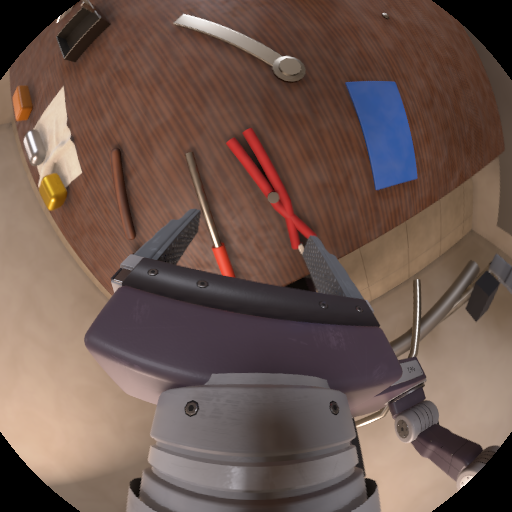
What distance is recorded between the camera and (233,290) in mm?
70

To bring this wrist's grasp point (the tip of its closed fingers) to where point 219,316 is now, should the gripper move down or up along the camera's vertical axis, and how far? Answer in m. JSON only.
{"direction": "down", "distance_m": 0.042}

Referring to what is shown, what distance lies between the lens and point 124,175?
28.6cm

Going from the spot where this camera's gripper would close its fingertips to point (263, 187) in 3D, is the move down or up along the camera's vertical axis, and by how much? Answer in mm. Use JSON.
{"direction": "up", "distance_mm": 90}

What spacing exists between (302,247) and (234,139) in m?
0.23

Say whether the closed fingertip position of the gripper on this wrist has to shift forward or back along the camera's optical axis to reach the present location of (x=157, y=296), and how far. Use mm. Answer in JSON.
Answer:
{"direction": "back", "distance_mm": 129}

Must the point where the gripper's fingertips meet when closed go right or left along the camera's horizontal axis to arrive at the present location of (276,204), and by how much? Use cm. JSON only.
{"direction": "right", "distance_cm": 3.7}

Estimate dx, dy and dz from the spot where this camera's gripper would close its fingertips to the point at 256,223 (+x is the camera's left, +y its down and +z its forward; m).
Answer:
(-0.003, -0.038, 0.161)

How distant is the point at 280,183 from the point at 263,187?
0.03m

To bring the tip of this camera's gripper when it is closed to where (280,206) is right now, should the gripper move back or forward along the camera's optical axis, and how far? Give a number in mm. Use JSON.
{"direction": "forward", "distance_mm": 128}

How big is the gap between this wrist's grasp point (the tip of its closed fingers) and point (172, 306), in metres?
0.14

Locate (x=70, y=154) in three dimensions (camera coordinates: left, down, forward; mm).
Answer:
(442, -242, 237)

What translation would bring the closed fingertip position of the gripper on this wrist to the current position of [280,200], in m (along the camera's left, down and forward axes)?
(-0.044, -0.073, 0.127)

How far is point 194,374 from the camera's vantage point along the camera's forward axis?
0.04 meters

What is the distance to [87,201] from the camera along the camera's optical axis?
30.3 cm

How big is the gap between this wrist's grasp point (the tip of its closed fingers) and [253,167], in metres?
0.15

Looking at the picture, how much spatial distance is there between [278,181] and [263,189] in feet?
0.09

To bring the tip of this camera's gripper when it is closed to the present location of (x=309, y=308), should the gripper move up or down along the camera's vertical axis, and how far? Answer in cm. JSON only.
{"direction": "down", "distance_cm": 4.4}

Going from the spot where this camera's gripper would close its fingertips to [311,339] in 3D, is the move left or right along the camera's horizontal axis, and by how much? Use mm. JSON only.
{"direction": "right", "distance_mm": 20}

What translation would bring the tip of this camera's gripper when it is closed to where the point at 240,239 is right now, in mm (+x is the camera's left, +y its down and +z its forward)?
(28, -9, 178)
